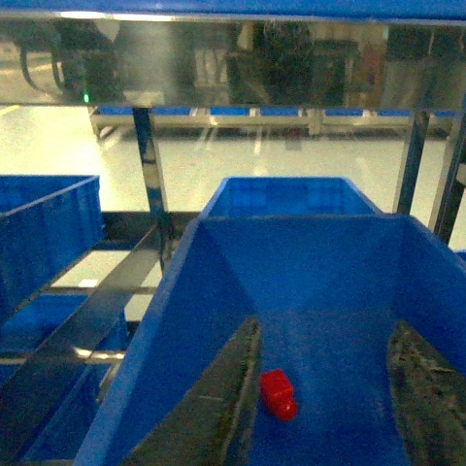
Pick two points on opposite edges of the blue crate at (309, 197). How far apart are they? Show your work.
Actual size ≈ 33.0 cm
Opposite edges: (213, 197), (365, 197)
Size in pixels = 365 - 213 = 152 px
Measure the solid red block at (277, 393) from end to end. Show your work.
Actual size ≈ 5.8 cm
Opposite edges: (270, 372), (286, 420)
Size in pixels = √((286 - 270)² + (420 - 372)²) = 51 px
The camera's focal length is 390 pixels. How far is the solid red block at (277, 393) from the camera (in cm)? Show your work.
Depth = focal length × actual size / size in pixels = 390 × 5.8 / 51 = 44.4 cm
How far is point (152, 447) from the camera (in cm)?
6.0
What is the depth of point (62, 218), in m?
0.846
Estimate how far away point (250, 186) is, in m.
1.027
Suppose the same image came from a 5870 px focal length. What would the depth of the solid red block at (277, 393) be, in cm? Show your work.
Depth = focal length × actual size / size in pixels = 5870 × 5.8 / 51 = 667.6 cm
